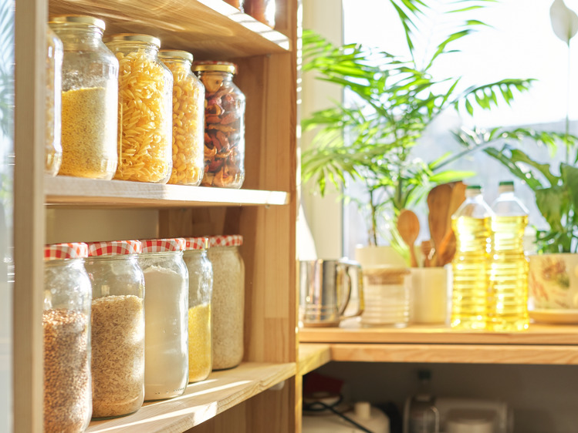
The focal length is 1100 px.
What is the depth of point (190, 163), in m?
1.309
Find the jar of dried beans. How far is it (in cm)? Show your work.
Pixel: (116, 328)
Endpoints: (116, 240), (116, 416)
Size in pixels = 416 - 240 = 176 px
Physical size ~ 19.5 cm
Distance = focal length * physical size / size in pixels = 1100 * 19.5 / 176 = 121.9 cm
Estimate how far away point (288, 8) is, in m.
1.526
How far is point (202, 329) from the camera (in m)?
1.390
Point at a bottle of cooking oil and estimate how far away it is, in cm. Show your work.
Pixel: (508, 263)
Endpoints: (507, 330), (510, 180)
Size in pixels = sqrt((510 - 507)**2 + (330 - 180)**2) = 150 px
Physical size ~ 23.6 cm
Distance = focal length * physical size / size in pixels = 1100 * 23.6 / 150 = 173.1 cm
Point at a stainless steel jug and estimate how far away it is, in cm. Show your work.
Pixel: (328, 290)
Endpoints: (305, 326), (347, 260)
Size in pixels = sqrt((347 - 305)**2 + (326 - 260)**2) = 78 px
Physical size ~ 12.5 cm
Distance = focal length * physical size / size in pixels = 1100 * 12.5 / 78 = 176.3 cm
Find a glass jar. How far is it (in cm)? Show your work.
Pixel: (66, 338)
Endpoints: (65, 244), (68, 431)
Size in pixels = sqrt((68 - 65)**2 + (431 - 244)**2) = 187 px
Physical size ~ 19.2 cm
Distance = focal length * physical size / size in pixels = 1100 * 19.2 / 187 = 112.9 cm
